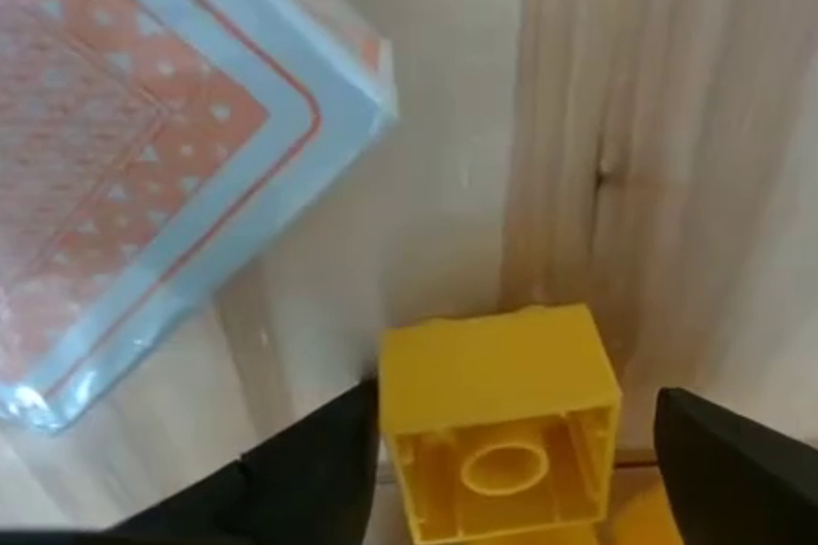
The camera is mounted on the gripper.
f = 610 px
Query: If things can only be pushed leftward in the camera's view, which of the red-patterned card pack at 66,153 or the yellow brick at 500,434 should be pushed to widen the gap between them?
Result: The red-patterned card pack.
Query: Is it wrong to say that the red-patterned card pack at 66,153 sits right of the yellow brick at 500,434 from the camera's point of view?
Result: Yes.
Query: With only the camera's flash lighting them and equally reflective surfaces, which should I tell someone will look brighter, the yellow brick at 500,434 or the red-patterned card pack at 66,153?
Result: The red-patterned card pack.
